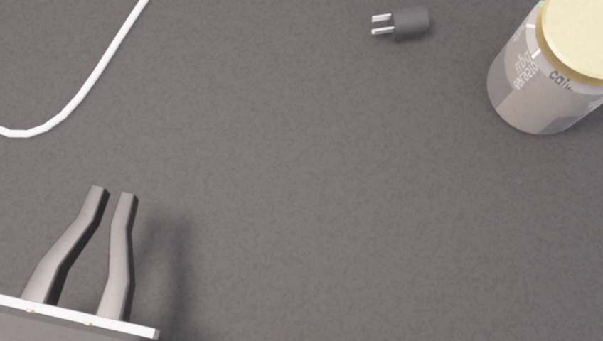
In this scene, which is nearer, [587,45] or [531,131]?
[587,45]

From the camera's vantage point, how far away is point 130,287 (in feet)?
1.091

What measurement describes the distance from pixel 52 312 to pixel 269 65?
263mm

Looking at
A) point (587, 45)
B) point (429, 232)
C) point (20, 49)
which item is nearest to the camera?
point (587, 45)

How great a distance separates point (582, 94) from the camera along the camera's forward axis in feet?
1.227

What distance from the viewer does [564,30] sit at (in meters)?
0.364

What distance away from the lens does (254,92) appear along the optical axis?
46.7cm

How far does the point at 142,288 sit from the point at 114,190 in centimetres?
8.5

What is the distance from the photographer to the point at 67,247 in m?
0.334

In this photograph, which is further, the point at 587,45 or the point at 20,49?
the point at 20,49

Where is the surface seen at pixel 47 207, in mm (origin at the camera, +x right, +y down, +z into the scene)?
(-207, 30, 438)

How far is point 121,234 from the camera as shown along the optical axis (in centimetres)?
34.0

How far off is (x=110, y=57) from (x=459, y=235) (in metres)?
0.333

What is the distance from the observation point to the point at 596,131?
46.0 centimetres

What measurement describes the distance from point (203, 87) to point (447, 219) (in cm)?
23.5

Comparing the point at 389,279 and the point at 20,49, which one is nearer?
the point at 389,279

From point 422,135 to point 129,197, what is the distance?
0.245 m

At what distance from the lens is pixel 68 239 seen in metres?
0.335

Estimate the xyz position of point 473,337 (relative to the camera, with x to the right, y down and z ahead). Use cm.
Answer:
(13.2, 12.9, 41.3)

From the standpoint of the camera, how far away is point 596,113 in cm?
46.5

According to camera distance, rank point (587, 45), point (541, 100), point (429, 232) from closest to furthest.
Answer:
point (587, 45) < point (541, 100) < point (429, 232)

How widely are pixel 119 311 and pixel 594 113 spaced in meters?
0.411

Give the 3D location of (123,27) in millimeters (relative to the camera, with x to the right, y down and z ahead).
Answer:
(-158, -127, 477)
